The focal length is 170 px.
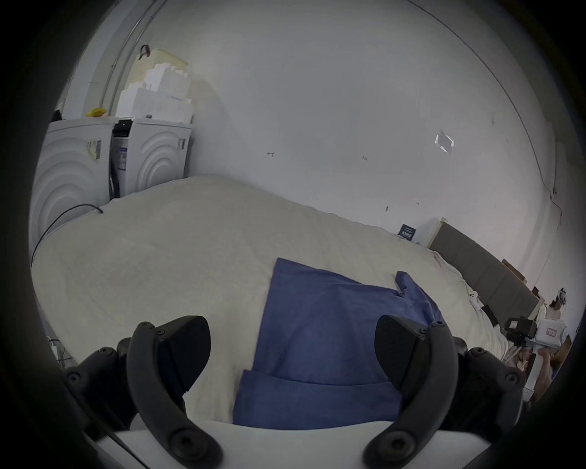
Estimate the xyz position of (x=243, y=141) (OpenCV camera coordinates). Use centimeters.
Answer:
(-35.6, -67.1, 109.0)

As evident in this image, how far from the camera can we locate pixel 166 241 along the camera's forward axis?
0.389 metres

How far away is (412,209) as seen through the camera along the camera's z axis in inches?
49.41

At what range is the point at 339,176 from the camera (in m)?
1.176

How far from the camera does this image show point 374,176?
1.164 metres

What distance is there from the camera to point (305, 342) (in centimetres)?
28.8

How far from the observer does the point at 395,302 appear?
18.09 inches

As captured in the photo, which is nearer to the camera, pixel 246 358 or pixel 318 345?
pixel 246 358

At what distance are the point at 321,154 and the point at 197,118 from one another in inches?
39.21

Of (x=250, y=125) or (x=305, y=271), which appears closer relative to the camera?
(x=305, y=271)

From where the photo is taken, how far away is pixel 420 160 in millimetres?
1074

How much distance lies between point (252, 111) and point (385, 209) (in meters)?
1.248

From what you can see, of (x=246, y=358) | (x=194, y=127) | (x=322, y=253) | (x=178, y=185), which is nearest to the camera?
(x=246, y=358)

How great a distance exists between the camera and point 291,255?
53.8 cm

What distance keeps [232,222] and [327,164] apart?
2.795 ft

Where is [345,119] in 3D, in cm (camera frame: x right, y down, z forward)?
(36.7, -80.7, 100.2)

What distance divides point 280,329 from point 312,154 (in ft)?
3.675

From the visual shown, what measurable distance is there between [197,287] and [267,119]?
1.153m

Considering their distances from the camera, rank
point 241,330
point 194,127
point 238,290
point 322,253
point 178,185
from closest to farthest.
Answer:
point 241,330, point 238,290, point 322,253, point 178,185, point 194,127

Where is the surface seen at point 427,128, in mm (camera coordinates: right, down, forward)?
(1096, -871, 951)

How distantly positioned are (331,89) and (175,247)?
4.274 ft

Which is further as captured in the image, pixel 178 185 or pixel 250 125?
pixel 250 125

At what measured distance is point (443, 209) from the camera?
4.021ft
